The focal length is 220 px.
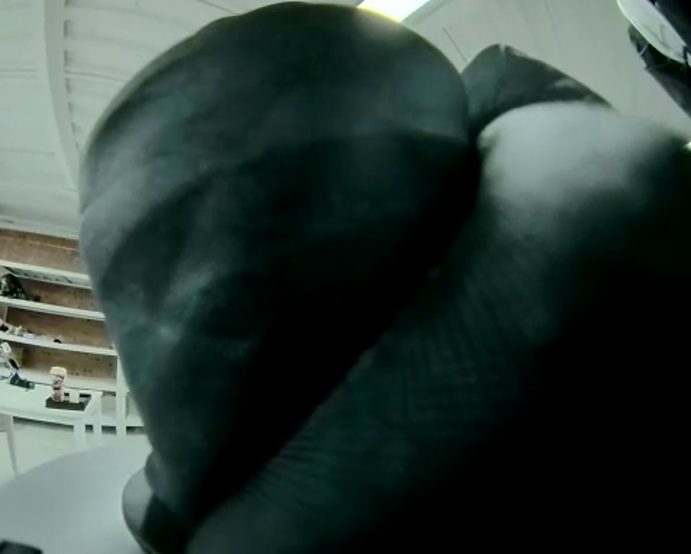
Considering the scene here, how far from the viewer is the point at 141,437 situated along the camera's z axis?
55.16 inches

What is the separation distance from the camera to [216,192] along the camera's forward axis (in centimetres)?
9.3

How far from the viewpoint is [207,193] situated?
92 mm

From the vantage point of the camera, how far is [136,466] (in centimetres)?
93.5

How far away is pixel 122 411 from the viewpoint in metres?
1.375

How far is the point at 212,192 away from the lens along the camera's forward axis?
0.092 m
